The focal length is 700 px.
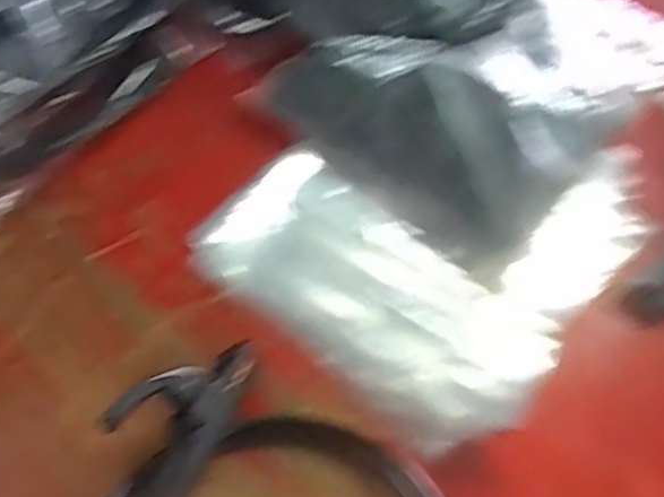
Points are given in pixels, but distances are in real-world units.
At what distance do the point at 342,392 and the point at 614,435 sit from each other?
0.20m

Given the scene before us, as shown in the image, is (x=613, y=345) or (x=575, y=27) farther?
(x=575, y=27)

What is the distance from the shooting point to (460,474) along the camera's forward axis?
50.2 cm

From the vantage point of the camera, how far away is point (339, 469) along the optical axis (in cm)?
49.0

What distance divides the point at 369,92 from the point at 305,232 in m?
0.14

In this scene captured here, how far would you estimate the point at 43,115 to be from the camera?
586mm

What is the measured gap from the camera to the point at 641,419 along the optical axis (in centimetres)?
53.4

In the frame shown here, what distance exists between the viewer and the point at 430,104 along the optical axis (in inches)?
23.99

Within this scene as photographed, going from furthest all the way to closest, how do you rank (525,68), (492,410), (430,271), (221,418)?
(525,68), (430,271), (492,410), (221,418)

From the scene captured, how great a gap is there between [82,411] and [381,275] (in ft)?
0.85

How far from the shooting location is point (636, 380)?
0.55 metres

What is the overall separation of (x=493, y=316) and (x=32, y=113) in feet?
1.39

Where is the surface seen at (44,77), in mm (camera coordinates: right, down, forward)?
(-237, -142, 561)

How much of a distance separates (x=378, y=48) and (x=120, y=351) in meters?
0.35

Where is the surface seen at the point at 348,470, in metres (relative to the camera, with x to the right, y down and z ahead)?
(0.012, 0.156, 0.490)

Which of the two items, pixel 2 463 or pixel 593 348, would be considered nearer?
pixel 2 463

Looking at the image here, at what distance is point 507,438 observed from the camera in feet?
1.71

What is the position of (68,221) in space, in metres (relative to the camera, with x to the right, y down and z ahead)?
(-0.220, -0.022, 0.569)

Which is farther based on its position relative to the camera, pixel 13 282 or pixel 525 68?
pixel 525 68

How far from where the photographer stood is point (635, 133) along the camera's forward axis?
2.210 ft

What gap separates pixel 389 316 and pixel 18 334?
0.952 ft

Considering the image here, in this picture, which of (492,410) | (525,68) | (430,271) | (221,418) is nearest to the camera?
(221,418)

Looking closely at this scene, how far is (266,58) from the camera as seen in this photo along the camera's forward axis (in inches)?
27.20
